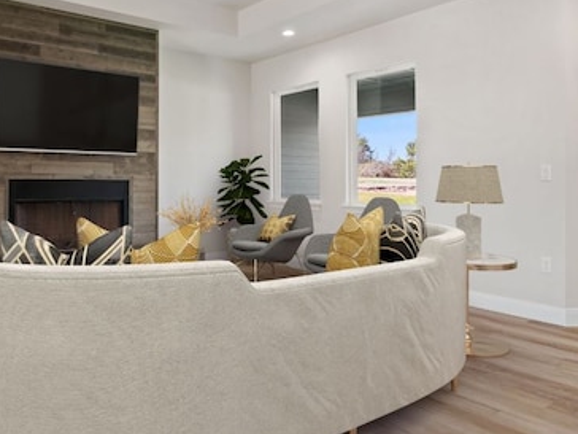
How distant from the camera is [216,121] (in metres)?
6.65

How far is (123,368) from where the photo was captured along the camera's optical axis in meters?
1.50

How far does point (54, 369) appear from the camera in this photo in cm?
144

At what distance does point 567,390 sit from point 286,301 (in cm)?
194

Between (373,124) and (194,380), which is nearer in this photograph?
(194,380)

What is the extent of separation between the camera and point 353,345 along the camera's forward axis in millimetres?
2046

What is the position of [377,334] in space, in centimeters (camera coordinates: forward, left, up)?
(215, -34, -46)

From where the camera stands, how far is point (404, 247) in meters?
2.63

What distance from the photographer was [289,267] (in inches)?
257

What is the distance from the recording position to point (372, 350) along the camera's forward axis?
2.14 meters

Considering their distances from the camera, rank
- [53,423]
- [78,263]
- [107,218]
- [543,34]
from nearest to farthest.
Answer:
[53,423], [78,263], [543,34], [107,218]

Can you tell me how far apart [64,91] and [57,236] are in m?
1.42

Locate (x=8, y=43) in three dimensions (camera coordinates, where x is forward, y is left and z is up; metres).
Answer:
(4.27, 2.52, 1.55)

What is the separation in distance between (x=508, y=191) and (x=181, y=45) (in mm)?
3829

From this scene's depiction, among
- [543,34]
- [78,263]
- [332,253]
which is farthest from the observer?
[543,34]

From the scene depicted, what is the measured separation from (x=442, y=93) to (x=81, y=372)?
13.9 feet

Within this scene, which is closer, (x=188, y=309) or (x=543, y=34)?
(x=188, y=309)

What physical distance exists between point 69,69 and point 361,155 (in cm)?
322

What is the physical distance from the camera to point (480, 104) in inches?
181

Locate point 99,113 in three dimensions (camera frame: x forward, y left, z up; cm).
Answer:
(494, 191, 104)

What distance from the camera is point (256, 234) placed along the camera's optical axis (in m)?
5.50

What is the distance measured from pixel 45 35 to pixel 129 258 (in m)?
3.60
